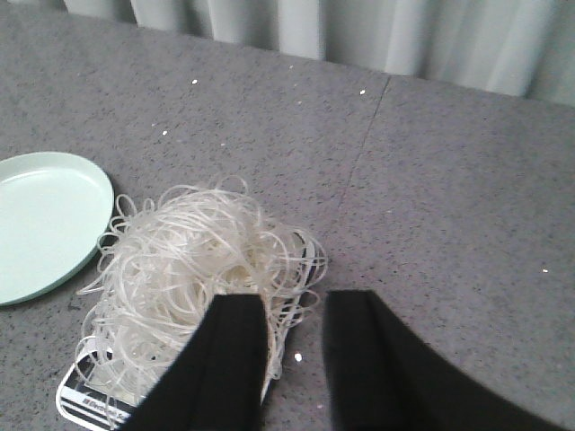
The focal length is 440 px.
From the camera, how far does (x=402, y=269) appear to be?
1.348ft

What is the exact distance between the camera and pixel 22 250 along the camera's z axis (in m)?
0.430

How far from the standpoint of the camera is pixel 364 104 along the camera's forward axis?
55.6 centimetres

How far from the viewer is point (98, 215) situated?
1.476ft

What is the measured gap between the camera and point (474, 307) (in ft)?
1.267

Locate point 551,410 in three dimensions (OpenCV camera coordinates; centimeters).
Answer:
(20.0, 15.5, 33.4)

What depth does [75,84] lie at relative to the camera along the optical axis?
0.593m

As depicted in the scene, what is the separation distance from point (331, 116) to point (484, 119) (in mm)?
181

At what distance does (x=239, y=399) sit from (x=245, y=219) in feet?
0.896

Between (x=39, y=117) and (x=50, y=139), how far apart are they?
0.049 meters

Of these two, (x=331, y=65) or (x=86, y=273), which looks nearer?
(x=86, y=273)

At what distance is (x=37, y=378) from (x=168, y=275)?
152mm

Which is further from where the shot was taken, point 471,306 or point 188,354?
point 471,306

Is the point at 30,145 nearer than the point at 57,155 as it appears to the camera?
No

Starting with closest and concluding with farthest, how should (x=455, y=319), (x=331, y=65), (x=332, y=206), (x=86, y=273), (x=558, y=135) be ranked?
(x=455, y=319) < (x=86, y=273) < (x=332, y=206) < (x=558, y=135) < (x=331, y=65)

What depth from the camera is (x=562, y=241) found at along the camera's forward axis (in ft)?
1.394

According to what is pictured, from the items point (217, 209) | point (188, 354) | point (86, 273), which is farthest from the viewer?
point (86, 273)

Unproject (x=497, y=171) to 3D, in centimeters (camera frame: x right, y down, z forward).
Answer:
(22.9, -3.6, 48.1)

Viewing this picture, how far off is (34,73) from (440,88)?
0.546m

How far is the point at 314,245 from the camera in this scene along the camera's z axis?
429 millimetres

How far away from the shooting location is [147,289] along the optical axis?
31.8 cm

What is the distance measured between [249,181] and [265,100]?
0.139 m

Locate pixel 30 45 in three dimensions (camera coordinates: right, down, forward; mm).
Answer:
(-373, -235, 655)
